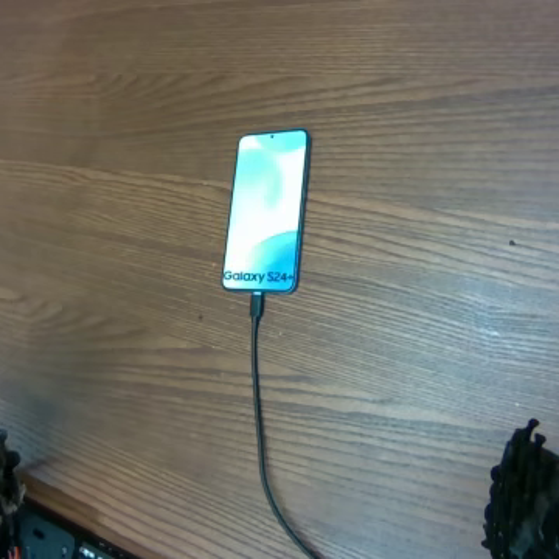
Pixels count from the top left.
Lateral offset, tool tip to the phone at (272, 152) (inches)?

0.5 inches right

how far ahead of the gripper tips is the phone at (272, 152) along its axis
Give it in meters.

approx. 0.424 meters

